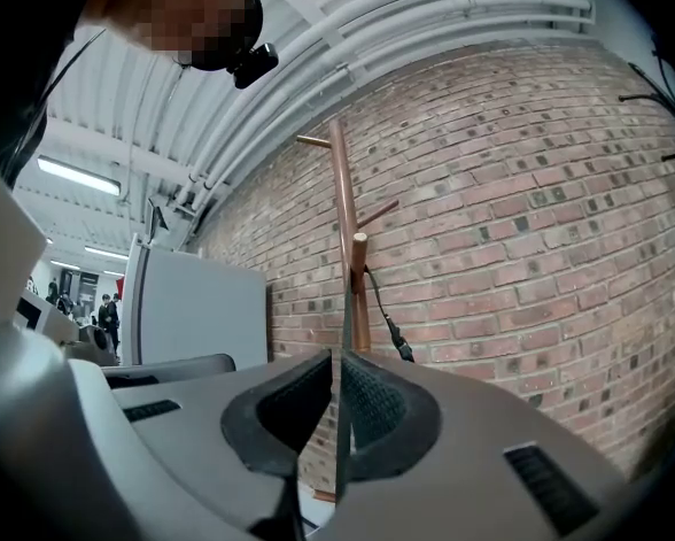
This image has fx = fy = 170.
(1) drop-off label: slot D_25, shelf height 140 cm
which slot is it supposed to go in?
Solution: slot D_25
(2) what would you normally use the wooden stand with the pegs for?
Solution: it's normally used for hanging up things like coats, hats or bags.
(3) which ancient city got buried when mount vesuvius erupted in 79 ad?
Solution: pompeii was buried by that eruption, along with nearby herculaneum.
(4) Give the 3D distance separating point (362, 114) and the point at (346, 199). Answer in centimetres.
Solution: about 81.8cm
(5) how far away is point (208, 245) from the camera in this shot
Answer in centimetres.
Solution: about 172.7cm
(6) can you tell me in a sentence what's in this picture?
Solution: it's a wide fisheye view past a grey gripper with dark textured pads, showing a brown wooden stand with pegs in front of a brick wall, with a white panel and some people off to the left.
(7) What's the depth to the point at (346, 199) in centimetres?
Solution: about 28.1cm
